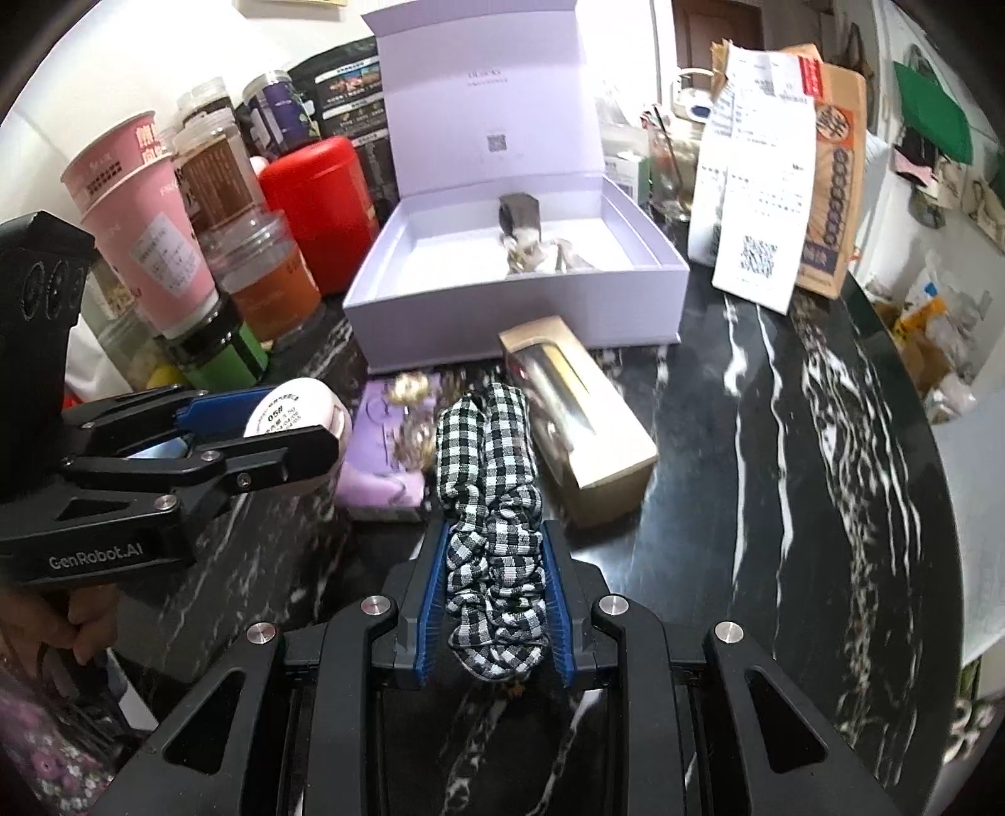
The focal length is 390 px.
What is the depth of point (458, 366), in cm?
25.7
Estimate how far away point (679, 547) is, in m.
0.161
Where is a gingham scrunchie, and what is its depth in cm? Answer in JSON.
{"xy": [487, 471], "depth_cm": 11.5}
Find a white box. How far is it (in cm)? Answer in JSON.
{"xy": [465, 123], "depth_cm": 30.9}
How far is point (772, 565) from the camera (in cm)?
14.3
